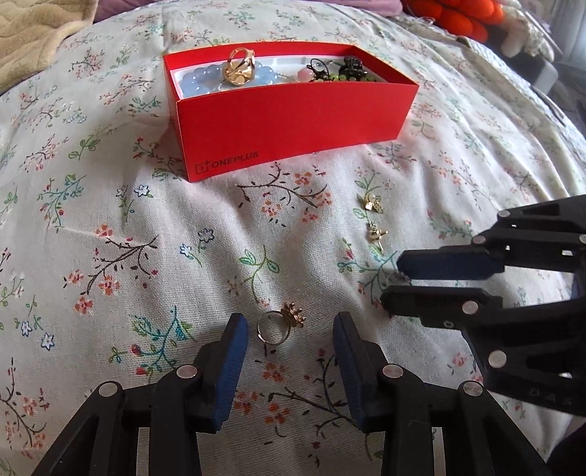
The estimated distance from the red box at 293,121 to the point at 140,122 is 126 mm.
Comparing the point at 447,59 with the red box at 293,121, the object at greater depth is the point at 447,59.
Between the point at 279,290 and the point at 140,122, the one more in the foreground is the point at 279,290.
